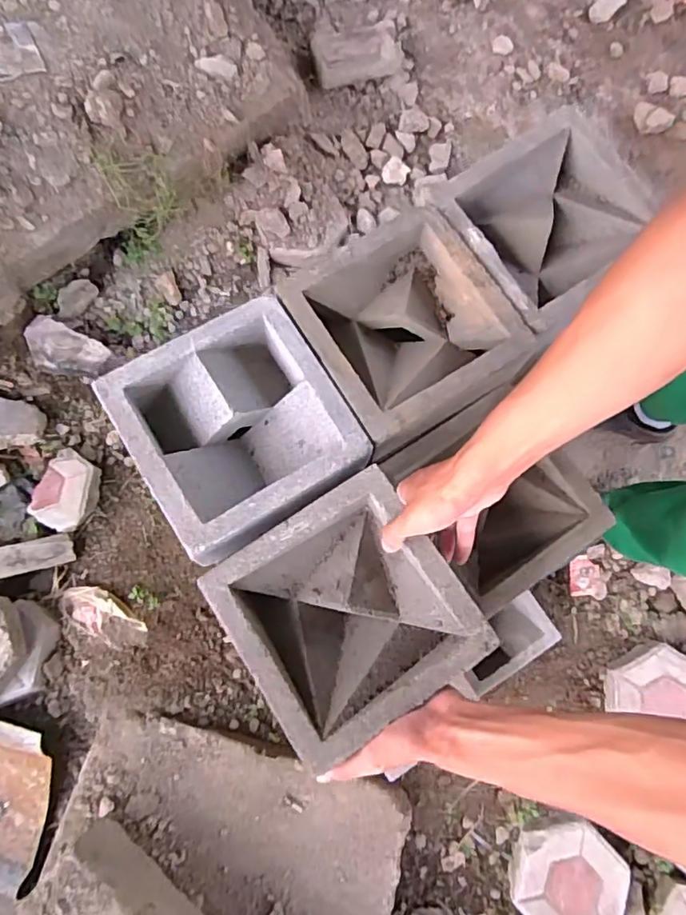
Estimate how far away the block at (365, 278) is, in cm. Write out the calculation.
Endpoints: (361, 236), (462, 410)
True size ≈ 21.7 cm
Size in the image = √((462 − 361)² + (410 − 236)²) = 201 px
Focal length ≈ 570 px
Depth = focal length × true size ÷ size in the image = 570 × 21.7 ÷ 201 = 61.5 cm
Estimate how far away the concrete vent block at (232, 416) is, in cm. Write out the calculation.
Endpoints: (181, 336), (289, 517)
True size ≈ 20.8 cm
Size in the image = √((289 − 181)² + (517 − 336)²) = 211 px
Depth = focal length × true size ÷ size in the image = 570 × 20.8 ÷ 211 = 56.2 cm
